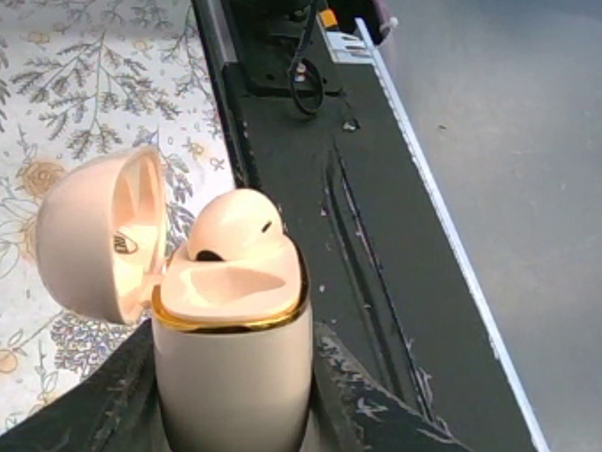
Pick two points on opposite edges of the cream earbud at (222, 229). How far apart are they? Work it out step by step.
Physical size ≈ 1.7 cm
Edges: (187, 241), (277, 211)
Size in the image = sqrt((277 - 187)^2 + (241 - 211)^2) = 95 px
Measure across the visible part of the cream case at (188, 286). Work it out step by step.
Physical size ≈ 4.9 cm
Edges: (93, 160), (303, 437)
Size in the image = sqrt((303 - 93)^2 + (437 - 160)^2) = 348 px
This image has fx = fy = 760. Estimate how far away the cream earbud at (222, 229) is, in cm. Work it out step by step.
Depth = focal length * physical size / size in the image = 760 * 1.7 / 95 = 13.6 cm
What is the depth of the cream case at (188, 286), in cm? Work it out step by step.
Depth = focal length * physical size / size in the image = 760 * 4.9 / 348 = 10.7 cm
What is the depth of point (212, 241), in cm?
12.2
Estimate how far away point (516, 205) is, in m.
0.529
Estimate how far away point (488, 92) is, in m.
0.598
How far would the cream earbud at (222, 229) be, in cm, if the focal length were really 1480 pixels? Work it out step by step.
Depth = focal length * physical size / size in the image = 1480 * 1.7 / 95 = 26.5 cm
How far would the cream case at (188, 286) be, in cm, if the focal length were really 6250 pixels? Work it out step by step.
Depth = focal length * physical size / size in the image = 6250 * 4.9 / 348 = 88.0 cm
